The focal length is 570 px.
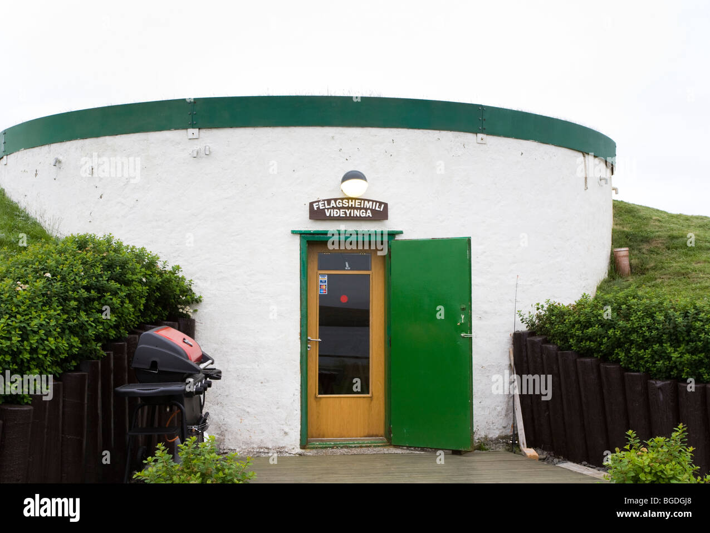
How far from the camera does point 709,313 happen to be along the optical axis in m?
4.32

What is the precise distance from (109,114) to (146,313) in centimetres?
259

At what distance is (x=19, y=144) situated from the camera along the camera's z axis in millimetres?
7218

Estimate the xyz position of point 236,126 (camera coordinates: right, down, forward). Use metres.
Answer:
(-1.27, -1.50, 6.12)

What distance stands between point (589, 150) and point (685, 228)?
2.79 m

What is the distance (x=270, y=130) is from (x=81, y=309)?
2920 mm

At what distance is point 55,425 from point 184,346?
93cm

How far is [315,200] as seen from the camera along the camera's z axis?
6.06 meters

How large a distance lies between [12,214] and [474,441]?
603 centimetres

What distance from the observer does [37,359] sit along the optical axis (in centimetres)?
350

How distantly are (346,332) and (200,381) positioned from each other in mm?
2343

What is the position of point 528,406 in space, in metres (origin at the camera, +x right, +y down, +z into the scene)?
(1.85, 1.49, 6.04)

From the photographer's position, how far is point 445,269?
5.77 m

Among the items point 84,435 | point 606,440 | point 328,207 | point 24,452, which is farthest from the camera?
point 328,207

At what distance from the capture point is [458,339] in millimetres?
5722

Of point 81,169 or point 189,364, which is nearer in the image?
point 189,364

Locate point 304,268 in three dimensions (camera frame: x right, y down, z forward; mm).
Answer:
(-533, 21, 6026)

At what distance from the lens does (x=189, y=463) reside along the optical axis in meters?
3.02

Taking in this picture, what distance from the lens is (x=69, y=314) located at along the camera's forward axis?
3.91m

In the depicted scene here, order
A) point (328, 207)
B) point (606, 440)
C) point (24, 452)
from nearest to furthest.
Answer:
point (24, 452), point (606, 440), point (328, 207)

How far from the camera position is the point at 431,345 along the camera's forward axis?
5.79 m

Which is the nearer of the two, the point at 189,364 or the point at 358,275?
the point at 189,364
